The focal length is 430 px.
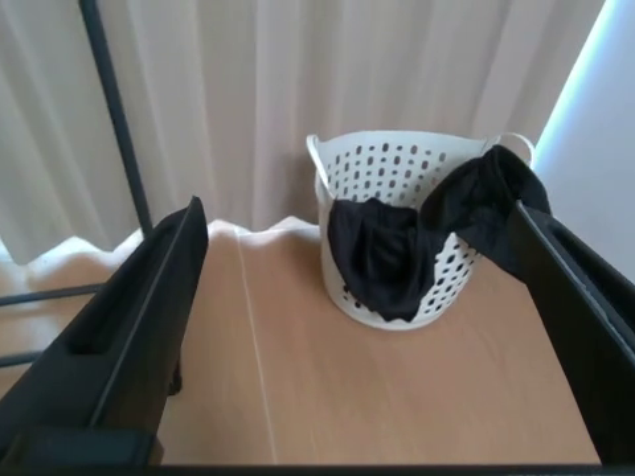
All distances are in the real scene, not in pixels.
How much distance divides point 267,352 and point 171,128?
51.9cm

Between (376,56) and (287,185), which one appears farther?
(287,185)

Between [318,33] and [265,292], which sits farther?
[265,292]

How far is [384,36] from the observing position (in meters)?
0.901

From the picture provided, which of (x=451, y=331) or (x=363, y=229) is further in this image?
(x=451, y=331)

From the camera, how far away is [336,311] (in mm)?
1028

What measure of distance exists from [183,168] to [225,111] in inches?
6.55

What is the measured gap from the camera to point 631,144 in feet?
3.066

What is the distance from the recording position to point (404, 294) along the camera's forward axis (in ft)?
2.459

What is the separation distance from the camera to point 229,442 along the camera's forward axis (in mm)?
782

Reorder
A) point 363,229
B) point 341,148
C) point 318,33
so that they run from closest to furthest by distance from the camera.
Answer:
point 363,229, point 318,33, point 341,148

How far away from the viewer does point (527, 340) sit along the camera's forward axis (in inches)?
39.69

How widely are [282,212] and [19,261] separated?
642mm

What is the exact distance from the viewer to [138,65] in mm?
800

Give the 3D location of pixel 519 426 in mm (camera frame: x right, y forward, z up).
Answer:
(401, 846, -376)

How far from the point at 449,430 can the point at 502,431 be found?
10.6cm

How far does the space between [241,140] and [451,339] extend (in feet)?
2.188

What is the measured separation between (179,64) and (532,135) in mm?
925

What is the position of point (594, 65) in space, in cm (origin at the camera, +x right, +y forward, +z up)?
(65.6, 100.0, 40.9)

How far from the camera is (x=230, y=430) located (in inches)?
31.44

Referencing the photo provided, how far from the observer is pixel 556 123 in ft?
3.702

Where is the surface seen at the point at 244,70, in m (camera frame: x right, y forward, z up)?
(-0.150, 0.873, 0.339)

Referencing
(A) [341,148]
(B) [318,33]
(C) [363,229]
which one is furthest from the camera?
(A) [341,148]
